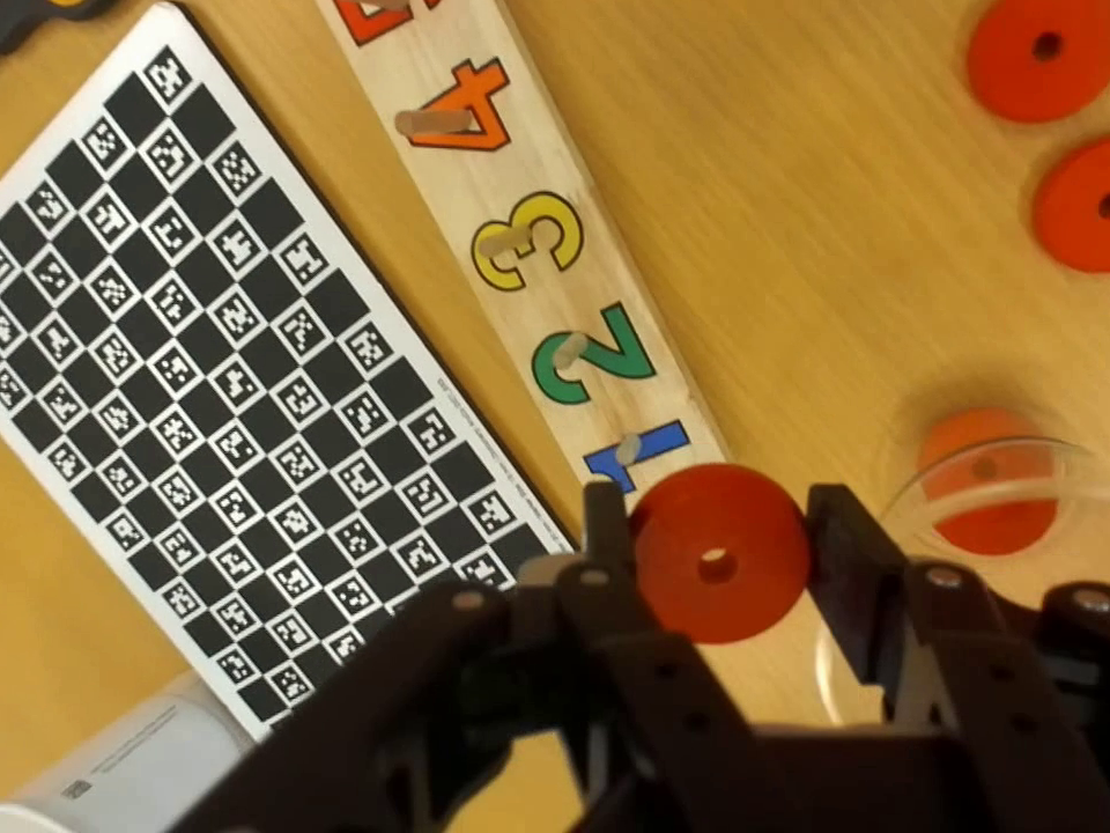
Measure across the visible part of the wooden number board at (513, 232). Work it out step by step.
Real size ≈ 5.4 cm
Edges: (459, 262), (593, 189)
Size in the image = √((593 - 459)² + (262 - 189)²) = 153 px
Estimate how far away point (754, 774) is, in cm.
7.9
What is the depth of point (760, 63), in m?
0.251
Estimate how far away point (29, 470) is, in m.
0.413
